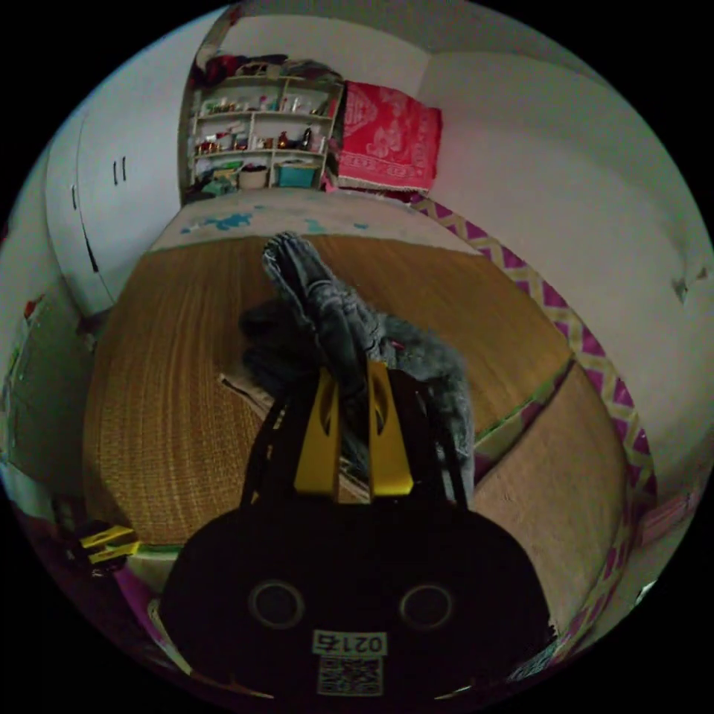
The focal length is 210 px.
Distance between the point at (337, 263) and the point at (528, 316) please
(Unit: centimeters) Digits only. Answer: 105.9
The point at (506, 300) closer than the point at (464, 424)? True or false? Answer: False
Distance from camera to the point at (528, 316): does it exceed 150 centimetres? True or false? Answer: False
